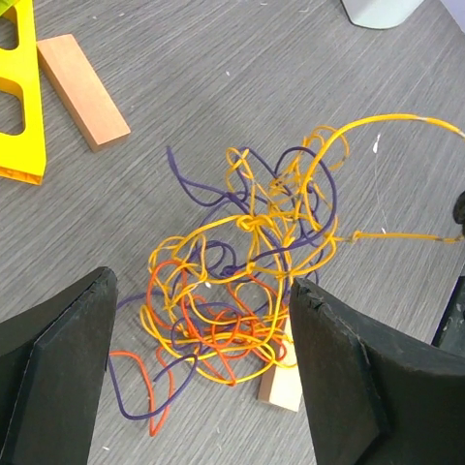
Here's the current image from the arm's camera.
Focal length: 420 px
Measured from the fingertips, the wooden block located at (63, 60) is nineteen centimetres away.
